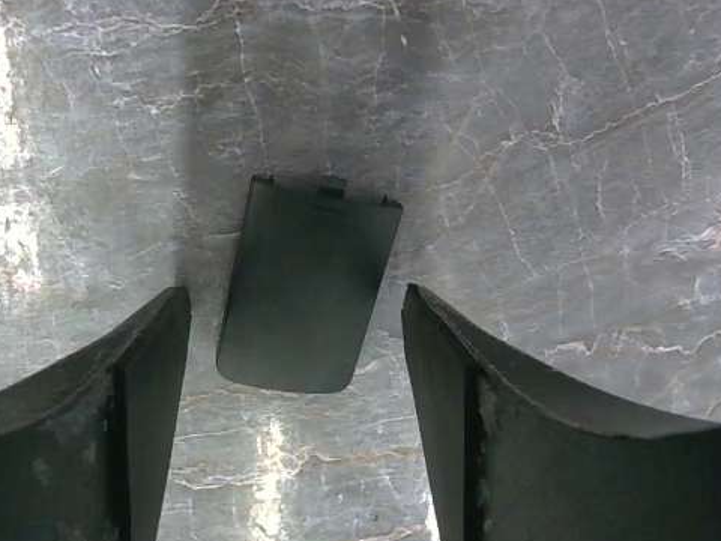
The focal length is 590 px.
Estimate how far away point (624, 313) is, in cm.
17.2
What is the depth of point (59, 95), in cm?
13.1
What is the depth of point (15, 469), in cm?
5.8
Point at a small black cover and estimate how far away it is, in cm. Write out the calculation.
Position in the image: (313, 248)
Endpoints: (234, 269), (375, 299)
Span in pixels = √((375 - 234)² + (299 - 269)²) = 144 px
Real span ≈ 3.7 cm
Distance = focal length · real span / span in pixels = 590 · 3.7 / 144 = 15.2 cm
